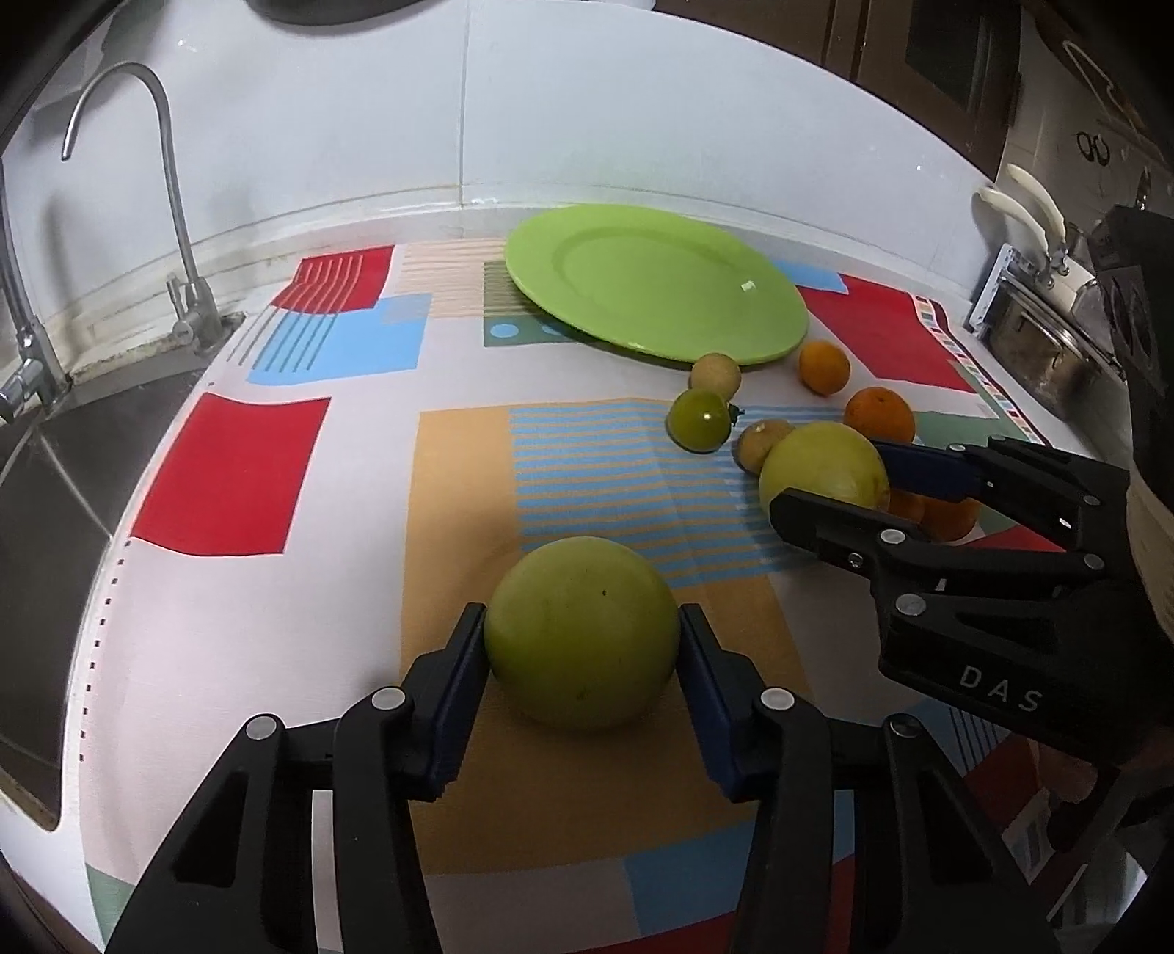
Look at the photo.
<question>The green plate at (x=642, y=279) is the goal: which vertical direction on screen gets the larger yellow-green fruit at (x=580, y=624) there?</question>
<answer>Up</answer>
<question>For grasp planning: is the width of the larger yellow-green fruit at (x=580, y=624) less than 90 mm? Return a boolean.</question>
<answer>True</answer>
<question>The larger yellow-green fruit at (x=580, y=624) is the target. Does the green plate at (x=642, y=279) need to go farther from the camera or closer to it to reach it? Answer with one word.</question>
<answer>Closer</answer>
